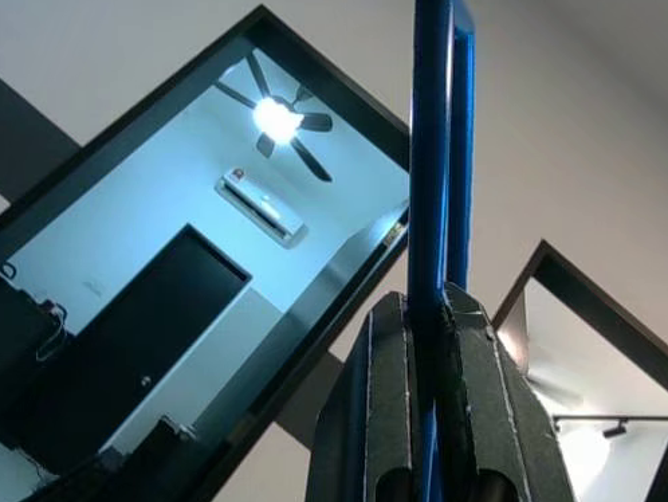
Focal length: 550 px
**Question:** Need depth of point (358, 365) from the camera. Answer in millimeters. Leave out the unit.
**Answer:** 80

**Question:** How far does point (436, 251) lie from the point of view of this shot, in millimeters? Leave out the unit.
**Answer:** 86

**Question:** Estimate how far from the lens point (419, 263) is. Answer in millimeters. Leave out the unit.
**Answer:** 87

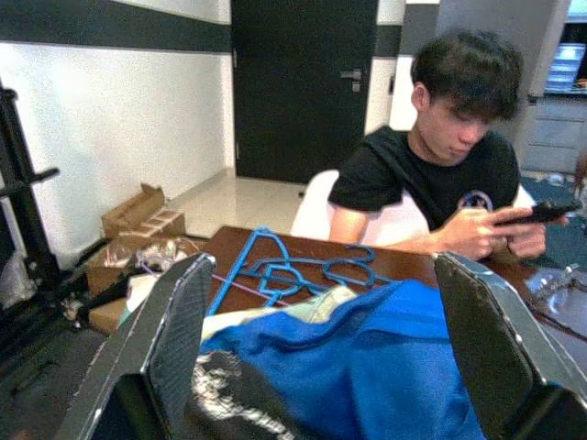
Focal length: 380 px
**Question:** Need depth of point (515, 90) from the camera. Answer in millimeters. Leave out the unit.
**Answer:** 655

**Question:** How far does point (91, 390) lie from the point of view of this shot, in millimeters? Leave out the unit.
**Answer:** 63

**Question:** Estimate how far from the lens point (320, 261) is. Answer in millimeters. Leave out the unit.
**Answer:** 622

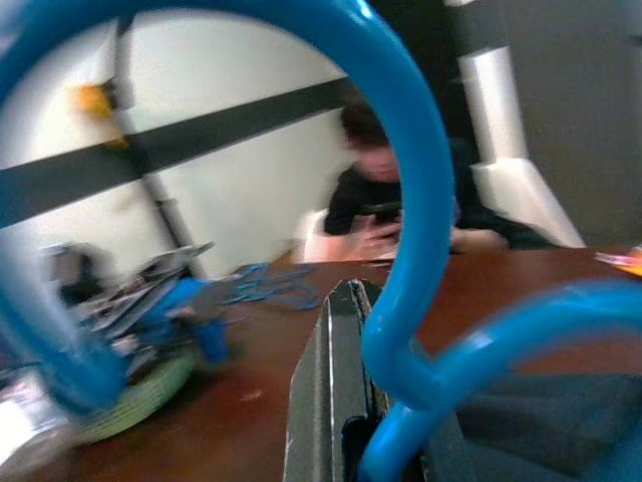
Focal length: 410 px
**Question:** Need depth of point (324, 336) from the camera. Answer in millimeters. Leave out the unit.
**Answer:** 83

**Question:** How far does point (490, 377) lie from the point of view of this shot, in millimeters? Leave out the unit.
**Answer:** 66

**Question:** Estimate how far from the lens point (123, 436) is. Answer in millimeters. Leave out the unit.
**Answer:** 575

